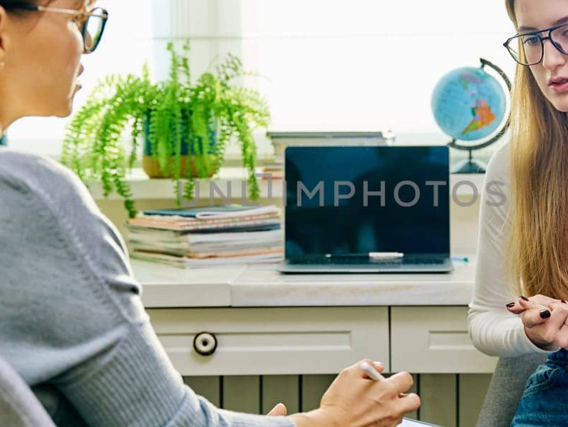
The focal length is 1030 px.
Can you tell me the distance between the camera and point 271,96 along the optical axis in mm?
2503

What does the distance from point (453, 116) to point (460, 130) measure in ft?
0.11

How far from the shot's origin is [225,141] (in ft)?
7.55

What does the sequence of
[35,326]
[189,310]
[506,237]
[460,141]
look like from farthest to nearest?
[460,141] > [189,310] > [506,237] > [35,326]

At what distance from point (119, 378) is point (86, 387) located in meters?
0.03

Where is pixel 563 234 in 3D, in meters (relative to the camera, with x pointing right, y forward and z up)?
(0.40, 1.46, -0.03)

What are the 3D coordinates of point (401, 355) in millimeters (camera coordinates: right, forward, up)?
(206, 1794, -248)

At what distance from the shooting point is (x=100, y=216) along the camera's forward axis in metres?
0.86

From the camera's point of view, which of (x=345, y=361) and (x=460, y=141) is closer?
(x=345, y=361)

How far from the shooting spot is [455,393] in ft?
7.11

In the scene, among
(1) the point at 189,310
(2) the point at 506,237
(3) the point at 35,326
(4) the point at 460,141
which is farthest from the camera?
(4) the point at 460,141

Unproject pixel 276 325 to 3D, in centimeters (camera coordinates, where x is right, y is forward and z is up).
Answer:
(-1, 181, -20)

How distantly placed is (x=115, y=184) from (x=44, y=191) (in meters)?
1.50

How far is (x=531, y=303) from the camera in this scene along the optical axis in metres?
1.33

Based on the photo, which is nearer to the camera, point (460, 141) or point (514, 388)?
point (514, 388)

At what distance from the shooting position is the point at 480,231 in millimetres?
1561

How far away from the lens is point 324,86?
2.49 m

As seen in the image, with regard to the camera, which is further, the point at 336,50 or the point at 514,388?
the point at 336,50

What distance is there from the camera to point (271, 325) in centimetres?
181

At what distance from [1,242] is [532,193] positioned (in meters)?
0.92

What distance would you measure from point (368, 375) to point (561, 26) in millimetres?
613

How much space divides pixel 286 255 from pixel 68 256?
119cm

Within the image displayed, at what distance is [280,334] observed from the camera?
1.81 meters
